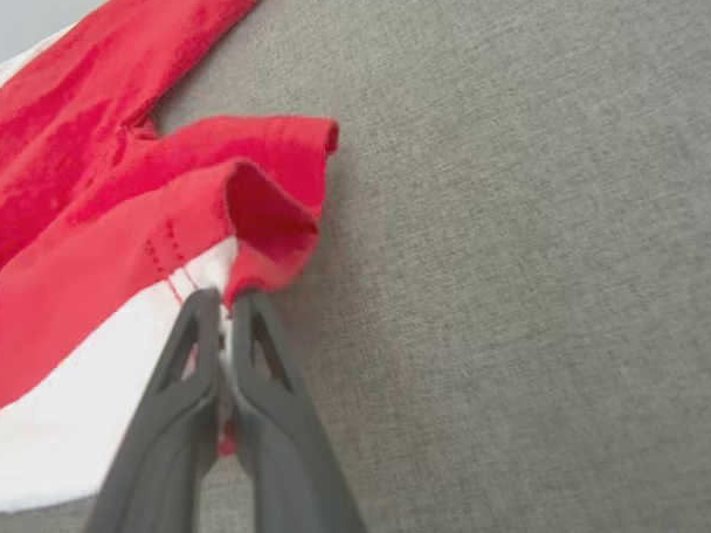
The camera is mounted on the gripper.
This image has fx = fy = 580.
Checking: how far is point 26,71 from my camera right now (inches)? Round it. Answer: 11
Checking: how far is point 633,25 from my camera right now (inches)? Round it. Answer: 7
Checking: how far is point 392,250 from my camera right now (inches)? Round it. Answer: 7
